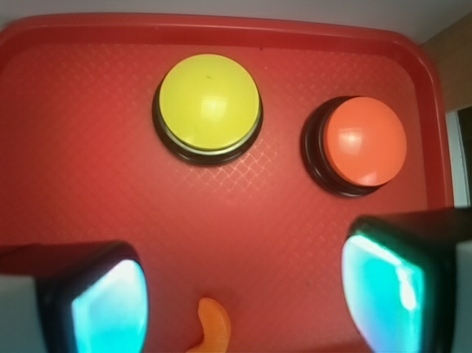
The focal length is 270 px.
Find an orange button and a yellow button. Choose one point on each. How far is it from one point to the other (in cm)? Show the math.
Orange button: at (364, 134), depth ~ 20.2 cm
Yellow button: at (208, 99), depth ~ 18.3 cm
Gap in the image plane ~ 11.7 cm
Depth gap = 20.2 - 18.3 = 1.9 cm
Distance = sqrt(gap in the image plane**2 + depth gap**2) = sqrt(11.7**2 + 1.9**2) = 11.9 cm
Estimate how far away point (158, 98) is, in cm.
18.7
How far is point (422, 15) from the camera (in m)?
0.22
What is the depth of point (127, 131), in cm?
20.8
